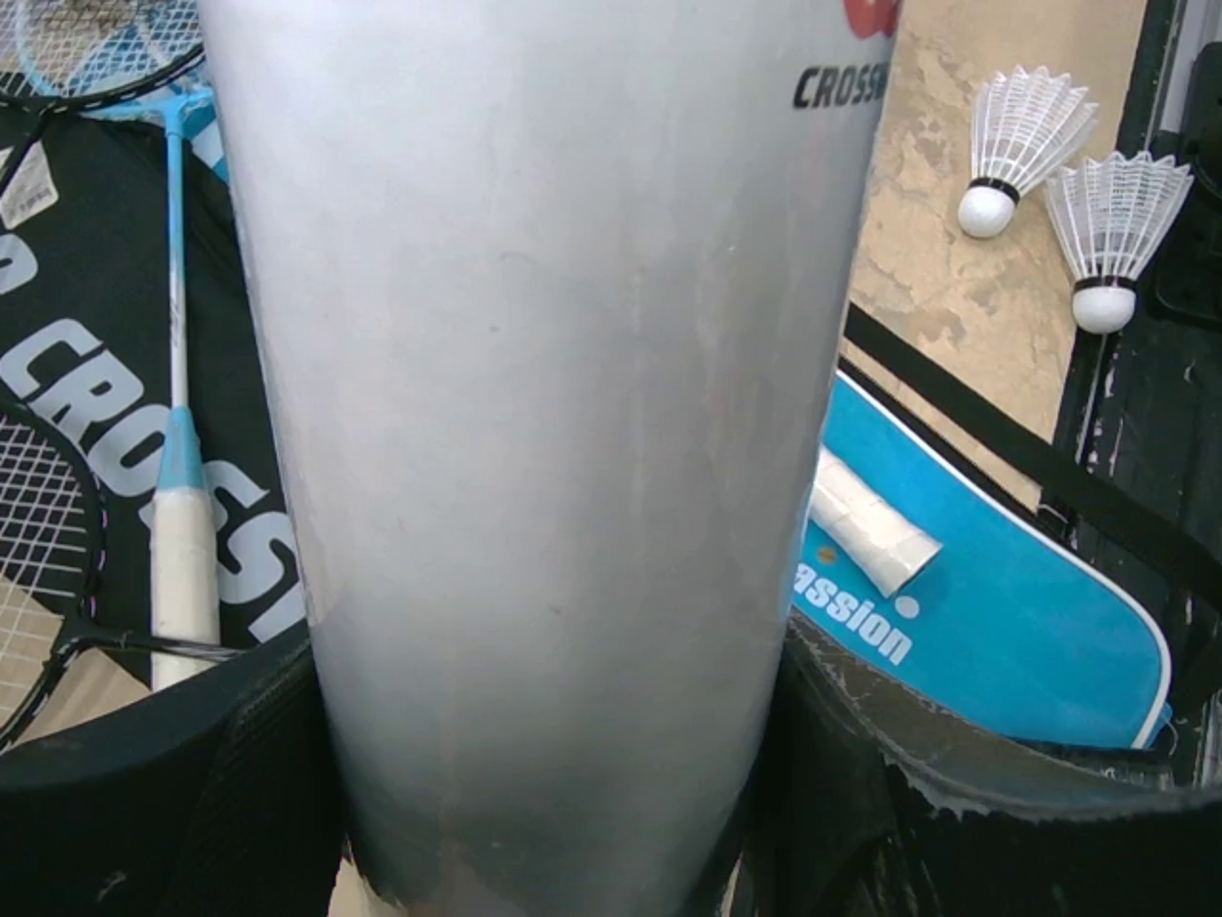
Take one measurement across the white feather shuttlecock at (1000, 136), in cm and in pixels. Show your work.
True size ~ 5.0 cm
Edges: (974, 112), (1044, 177)
Size in the image = sqrt((1044 - 974)**2 + (177 - 112)**2) = 96 px
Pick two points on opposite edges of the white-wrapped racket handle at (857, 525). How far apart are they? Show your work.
True size ~ 2.5 cm
Edges: (841, 545), (880, 499)
Size in the image = sqrt((880 - 841)**2 + (545 - 499)**2) = 60 px
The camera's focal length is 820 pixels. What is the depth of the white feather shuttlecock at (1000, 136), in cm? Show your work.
Depth = focal length * true size / size in the image = 820 * 5.0 / 96 = 42.7 cm
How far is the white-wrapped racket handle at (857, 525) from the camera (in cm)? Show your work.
Depth = focal length * true size / size in the image = 820 * 2.5 / 60 = 34.2 cm
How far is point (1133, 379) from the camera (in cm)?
38.7
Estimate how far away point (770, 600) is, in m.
0.09
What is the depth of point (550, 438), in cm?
6.6
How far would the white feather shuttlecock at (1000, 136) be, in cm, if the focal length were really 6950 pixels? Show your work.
Depth = focal length * true size / size in the image = 6950 * 5.0 / 96 = 362.0 cm
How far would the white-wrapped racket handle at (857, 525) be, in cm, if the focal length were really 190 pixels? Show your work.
Depth = focal length * true size / size in the image = 190 * 2.5 / 60 = 7.9 cm
